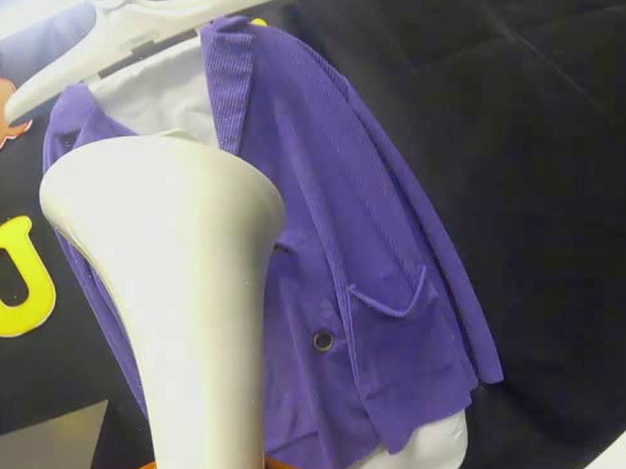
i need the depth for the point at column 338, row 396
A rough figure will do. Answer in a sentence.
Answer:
It's about 380 mm away.
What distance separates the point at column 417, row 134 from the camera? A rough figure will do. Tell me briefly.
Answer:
About 973 mm from the camera.
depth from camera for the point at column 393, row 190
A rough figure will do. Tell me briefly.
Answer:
Maybe 377 mm.
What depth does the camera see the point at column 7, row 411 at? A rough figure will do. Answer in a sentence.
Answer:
It's 735 mm away.
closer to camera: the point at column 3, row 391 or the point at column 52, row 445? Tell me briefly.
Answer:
The point at column 52, row 445, it seems.
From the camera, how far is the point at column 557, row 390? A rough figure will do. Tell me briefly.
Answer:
Close to 825 mm.
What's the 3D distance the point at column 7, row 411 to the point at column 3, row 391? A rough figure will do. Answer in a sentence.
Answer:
They're about 61 mm apart.
